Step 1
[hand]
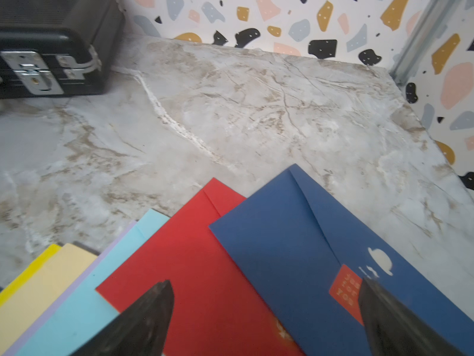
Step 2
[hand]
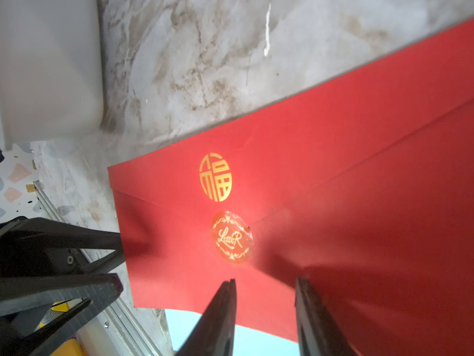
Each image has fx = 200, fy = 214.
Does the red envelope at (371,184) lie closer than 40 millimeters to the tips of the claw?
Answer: nope
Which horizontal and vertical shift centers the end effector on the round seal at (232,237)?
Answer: 20 millimeters left, 8 millimeters up
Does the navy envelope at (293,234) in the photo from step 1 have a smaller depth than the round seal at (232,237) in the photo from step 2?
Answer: nope
